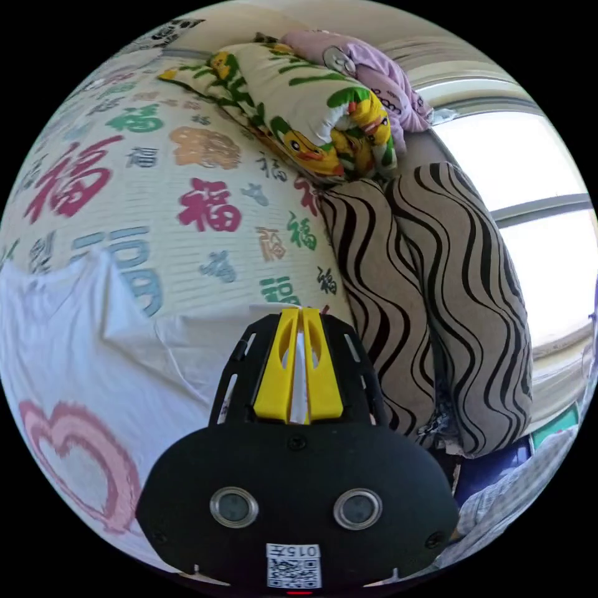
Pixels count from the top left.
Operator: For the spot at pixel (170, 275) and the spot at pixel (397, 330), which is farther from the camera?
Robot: spot at pixel (397, 330)
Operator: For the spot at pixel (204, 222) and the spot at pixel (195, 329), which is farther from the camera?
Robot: spot at pixel (204, 222)
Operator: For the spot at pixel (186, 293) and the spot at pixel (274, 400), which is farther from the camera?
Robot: spot at pixel (186, 293)
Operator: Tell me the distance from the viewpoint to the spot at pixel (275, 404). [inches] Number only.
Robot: 2.5
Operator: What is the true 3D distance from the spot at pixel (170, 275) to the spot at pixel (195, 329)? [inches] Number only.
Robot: 3.6
